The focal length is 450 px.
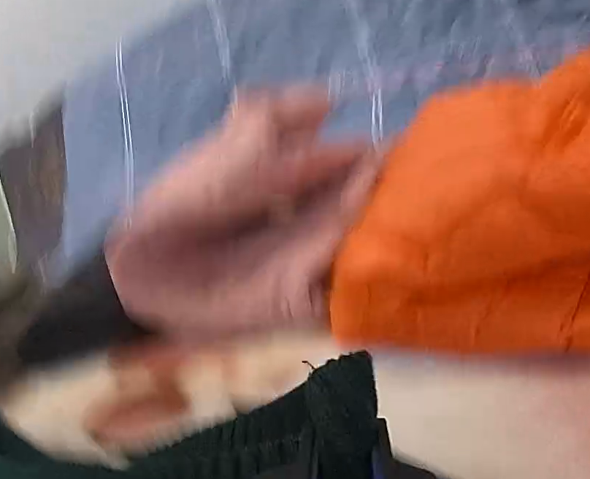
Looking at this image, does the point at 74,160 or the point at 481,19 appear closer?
the point at 481,19

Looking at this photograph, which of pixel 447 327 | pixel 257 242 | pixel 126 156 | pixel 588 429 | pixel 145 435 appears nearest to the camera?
pixel 588 429

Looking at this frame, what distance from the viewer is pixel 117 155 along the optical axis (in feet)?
3.56

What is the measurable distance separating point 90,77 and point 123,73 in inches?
5.55

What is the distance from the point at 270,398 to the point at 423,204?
0.15 metres

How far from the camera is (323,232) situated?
0.33 m

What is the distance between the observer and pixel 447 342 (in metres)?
0.23

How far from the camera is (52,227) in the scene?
48.65 inches

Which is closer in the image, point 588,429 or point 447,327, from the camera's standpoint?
point 588,429

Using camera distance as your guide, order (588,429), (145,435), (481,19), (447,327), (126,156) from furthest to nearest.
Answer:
1. (126,156)
2. (481,19)
3. (145,435)
4. (447,327)
5. (588,429)

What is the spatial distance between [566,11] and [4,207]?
66.65 inches

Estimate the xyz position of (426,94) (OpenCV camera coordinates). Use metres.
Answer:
(0.241, -0.285, 0.807)

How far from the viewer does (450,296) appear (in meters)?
0.22

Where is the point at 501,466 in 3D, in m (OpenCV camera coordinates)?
(0.090, 0.097, 0.163)

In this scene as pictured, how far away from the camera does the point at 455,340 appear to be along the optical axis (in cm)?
22.6

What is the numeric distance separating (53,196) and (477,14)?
1.21 m

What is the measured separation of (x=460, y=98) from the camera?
37.6cm

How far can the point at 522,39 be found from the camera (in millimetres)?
728

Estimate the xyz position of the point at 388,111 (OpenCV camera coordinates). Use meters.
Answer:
(0.172, -0.252, 0.835)

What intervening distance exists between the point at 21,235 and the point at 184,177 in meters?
1.25

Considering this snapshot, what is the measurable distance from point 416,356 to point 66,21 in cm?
143.8

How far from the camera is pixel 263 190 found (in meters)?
0.34

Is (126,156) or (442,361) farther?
(126,156)
